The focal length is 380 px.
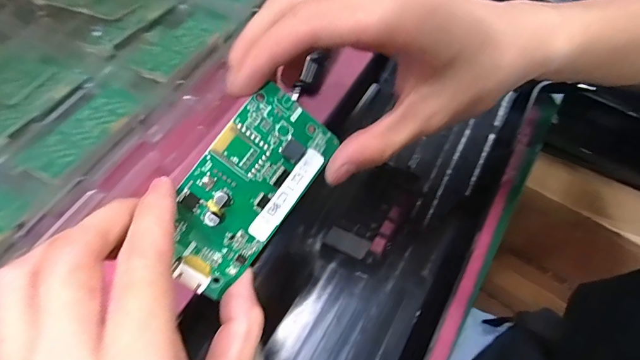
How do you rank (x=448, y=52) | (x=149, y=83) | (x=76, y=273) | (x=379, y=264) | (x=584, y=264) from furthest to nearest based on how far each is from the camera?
1. (x=584, y=264)
2. (x=149, y=83)
3. (x=379, y=264)
4. (x=448, y=52)
5. (x=76, y=273)

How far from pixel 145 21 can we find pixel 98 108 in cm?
10.6

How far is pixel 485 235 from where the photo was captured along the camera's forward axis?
0.301m

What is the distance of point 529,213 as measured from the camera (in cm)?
64.7

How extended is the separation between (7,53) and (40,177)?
0.462 ft

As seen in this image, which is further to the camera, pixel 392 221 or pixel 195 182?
pixel 392 221

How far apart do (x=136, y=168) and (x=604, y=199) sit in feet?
2.241

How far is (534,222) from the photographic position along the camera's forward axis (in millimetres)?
655

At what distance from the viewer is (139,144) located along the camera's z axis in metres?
0.281

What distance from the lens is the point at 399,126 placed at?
0.182 metres

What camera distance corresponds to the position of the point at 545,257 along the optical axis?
2.314 feet

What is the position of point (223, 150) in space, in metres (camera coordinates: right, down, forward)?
(-0.044, -0.013, 0.173)

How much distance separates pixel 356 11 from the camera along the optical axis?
15.8cm

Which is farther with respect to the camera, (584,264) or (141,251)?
(584,264)

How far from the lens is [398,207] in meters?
0.312

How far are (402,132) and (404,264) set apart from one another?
0.433 ft

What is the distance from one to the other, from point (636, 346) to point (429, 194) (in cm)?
18.0

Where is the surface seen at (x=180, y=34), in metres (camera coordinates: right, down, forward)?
(-0.130, -0.136, 0.359)

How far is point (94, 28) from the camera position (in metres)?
0.351

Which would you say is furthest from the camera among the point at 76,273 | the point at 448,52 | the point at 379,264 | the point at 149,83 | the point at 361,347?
the point at 149,83

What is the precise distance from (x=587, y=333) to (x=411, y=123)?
0.261 metres

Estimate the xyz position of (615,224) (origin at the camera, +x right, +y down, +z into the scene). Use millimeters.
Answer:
(452, 68, 588)
